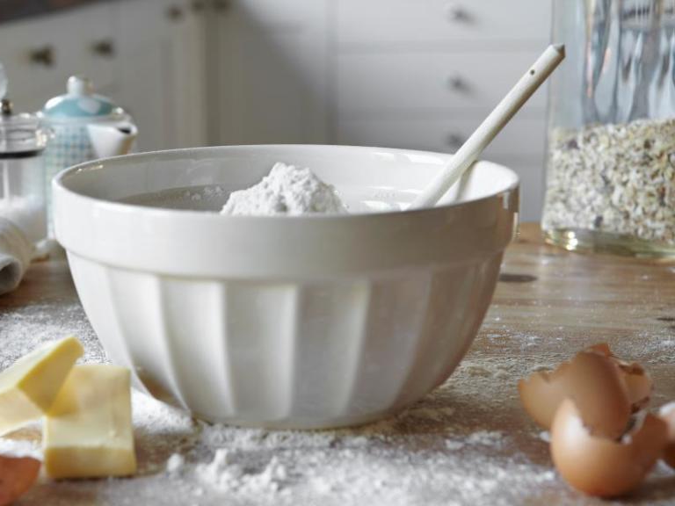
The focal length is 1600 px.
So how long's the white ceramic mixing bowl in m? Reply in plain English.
Somewhere around 0.207 metres.

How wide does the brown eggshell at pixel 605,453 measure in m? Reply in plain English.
Around 0.047 metres across.

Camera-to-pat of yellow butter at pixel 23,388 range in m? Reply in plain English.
Roughly 0.780 metres from the viewpoint.

